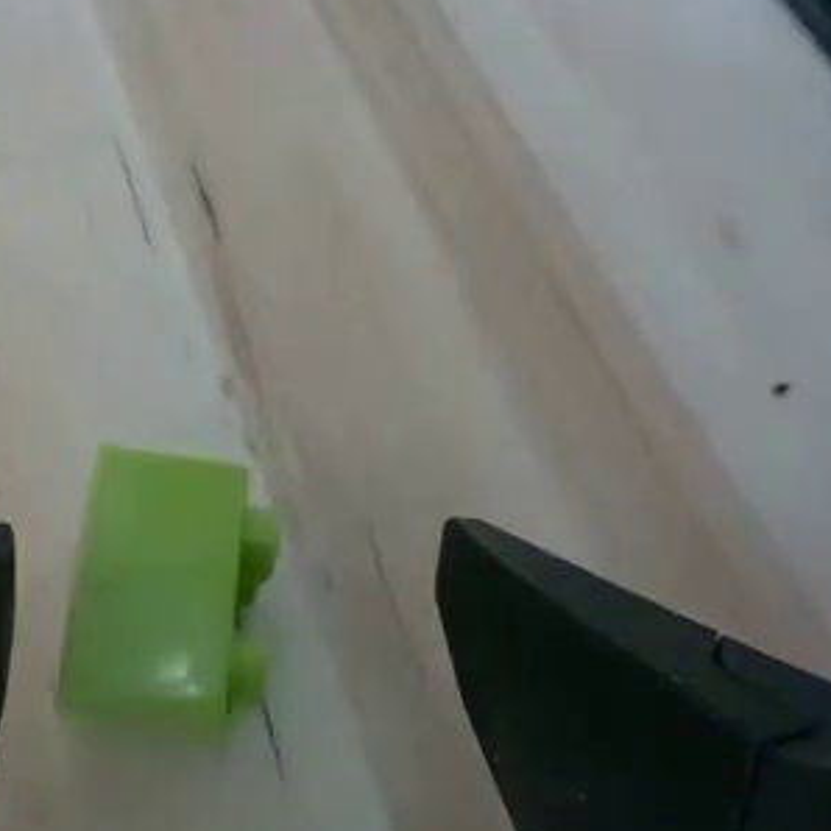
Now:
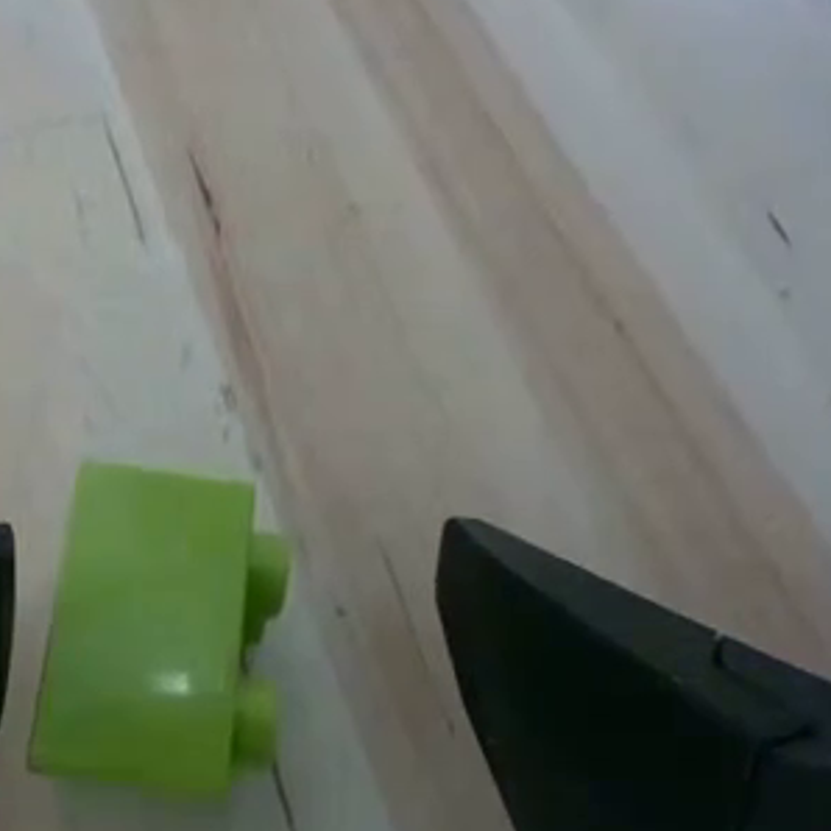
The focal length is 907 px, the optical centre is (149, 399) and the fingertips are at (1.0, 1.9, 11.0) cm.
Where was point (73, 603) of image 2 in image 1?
[94, 570]
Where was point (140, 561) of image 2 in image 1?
[151, 536]
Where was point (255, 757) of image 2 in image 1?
[247, 699]
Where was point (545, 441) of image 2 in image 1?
[512, 428]
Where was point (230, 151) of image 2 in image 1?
[229, 165]
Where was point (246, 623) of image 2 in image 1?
[240, 588]
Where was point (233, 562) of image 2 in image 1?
[230, 537]
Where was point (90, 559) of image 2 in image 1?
[109, 532]
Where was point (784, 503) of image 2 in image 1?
[725, 487]
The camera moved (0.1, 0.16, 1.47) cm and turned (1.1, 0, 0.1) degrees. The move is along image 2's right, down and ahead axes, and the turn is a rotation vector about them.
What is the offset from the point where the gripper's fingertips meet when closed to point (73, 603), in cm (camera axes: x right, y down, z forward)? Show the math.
In image 1: (94, 570)
Lens distortion: small
With the camera's turn undone = (94, 570) rotated by (-1.1, 0, -0.1) degrees = (94, 588)
Shift in x = 94 - 73 = 21 px
Pixels from centre = 94 - 149 = -55 px
Depth = (focal length * move right - pixels from centre * move ahead) / shift = (907 * 0.1 - (-55) * 1.47) / 21 = (90.7 - (-80.85)) / 21 = 171.55 / 21 = 8.2 cm
Right of the camera = (x - centre x) * depth / focal length = (73 - 149) * 8.2 / 907 = -0.7 cm
Down from the camera = (y - centre y) * depth / focal length = (603 - 399) * 8.2 / 907 = 1.8 cm
From the fingertips = (right, down, depth) - fingertips = (-0.7, 1.8, 8.2) - (1.0, 1.9, 11.0) = (-1.7, -0.1, -2.8) cm
Would the fingertips close on that exact spot? maybe
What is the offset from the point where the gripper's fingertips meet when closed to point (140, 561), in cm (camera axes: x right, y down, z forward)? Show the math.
In image 1: (151, 536)
Lens distortion: small, but the point shifts too little to triangulate reliably
Depth ~ 9.4 cm
Right of the camera = (x - centre x) * depth / focal length = (140 - 149) * 9.4 / 907 = -0.1 cm
Down from the camera = (y - centre y) * depth / focal length = (561 - 399) * 9.4 / 907 = 1.7 cm
From the fingertips = (right, down, depth) - fingertips = (-0.1, 1.7, 9.4) - (1.0, 1.9, 11.0) = (-1.1, -0.2, -1.6) cm
Would the fingertips close on that exact spot? yes
